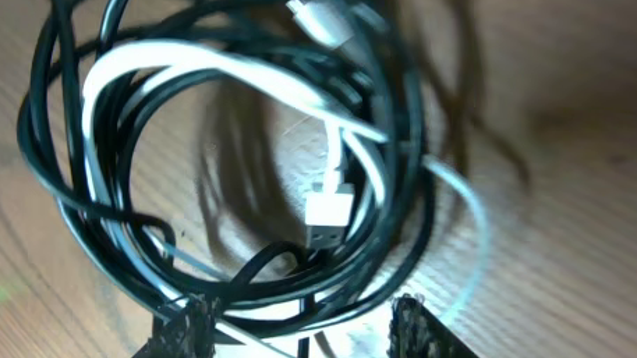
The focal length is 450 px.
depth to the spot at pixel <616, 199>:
13 cm.
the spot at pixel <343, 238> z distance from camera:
14 cm.
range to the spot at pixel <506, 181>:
14 cm.
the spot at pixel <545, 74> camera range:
14 cm.
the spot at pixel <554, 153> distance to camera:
14 cm.
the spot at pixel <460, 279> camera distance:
16 cm.
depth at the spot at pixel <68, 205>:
14 cm.
